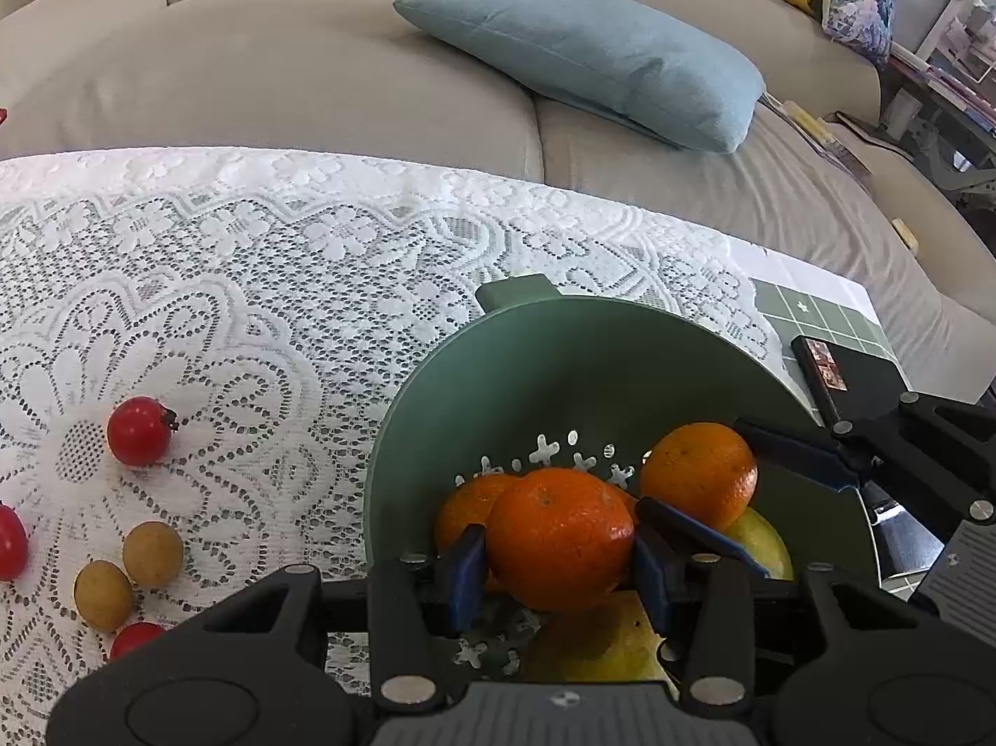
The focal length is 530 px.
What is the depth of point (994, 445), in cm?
11.7
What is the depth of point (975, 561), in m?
0.10
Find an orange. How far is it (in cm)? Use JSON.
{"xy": [701, 468], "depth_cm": 18.2}
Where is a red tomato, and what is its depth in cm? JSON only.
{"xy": [140, 426], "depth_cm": 17.1}
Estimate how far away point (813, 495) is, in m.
0.22
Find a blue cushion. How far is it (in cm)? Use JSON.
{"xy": [587, 48], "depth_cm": 48.4}
